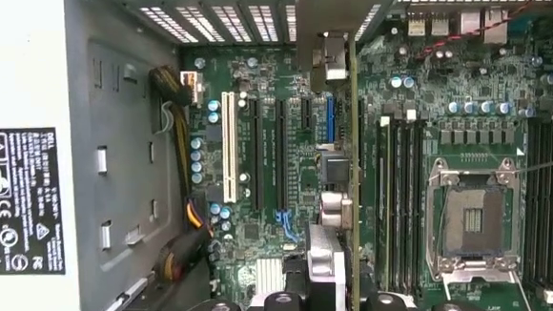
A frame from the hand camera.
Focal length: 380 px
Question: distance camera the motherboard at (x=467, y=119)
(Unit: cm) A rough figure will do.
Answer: About 30 cm

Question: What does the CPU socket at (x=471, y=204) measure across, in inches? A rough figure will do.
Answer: About 3 in

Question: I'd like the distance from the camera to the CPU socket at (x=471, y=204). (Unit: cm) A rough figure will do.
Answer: About 31 cm

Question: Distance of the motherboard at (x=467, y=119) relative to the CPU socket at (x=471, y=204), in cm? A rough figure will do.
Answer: About 7 cm

